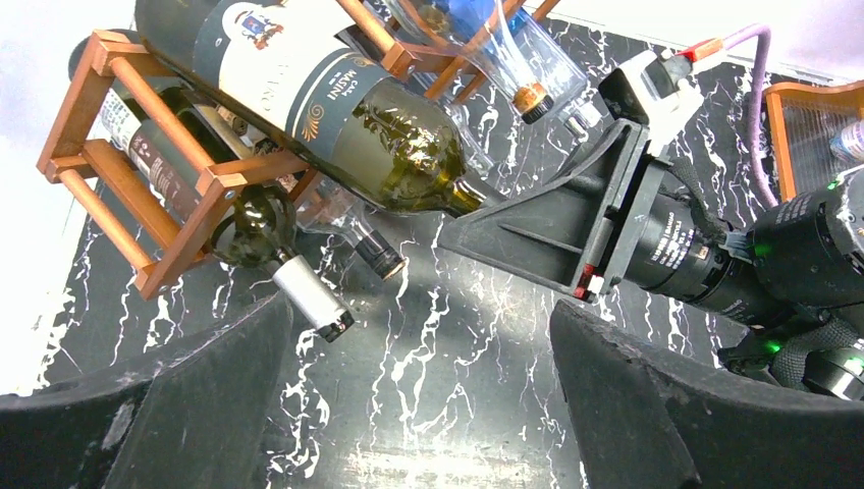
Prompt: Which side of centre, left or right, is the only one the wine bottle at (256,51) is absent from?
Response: Right

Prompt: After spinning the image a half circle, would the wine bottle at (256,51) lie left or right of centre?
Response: Right

